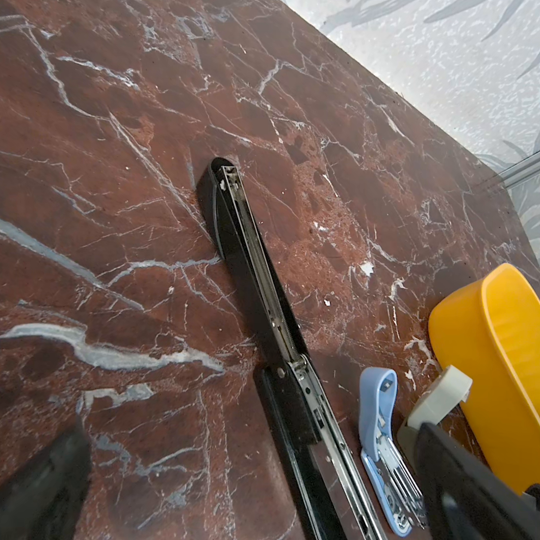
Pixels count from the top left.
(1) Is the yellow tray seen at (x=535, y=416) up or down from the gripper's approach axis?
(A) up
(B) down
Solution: B
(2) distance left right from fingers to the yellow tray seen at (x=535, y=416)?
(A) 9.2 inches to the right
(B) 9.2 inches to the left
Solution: A
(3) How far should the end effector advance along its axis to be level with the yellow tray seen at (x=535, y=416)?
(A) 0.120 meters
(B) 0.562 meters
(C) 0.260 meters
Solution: A
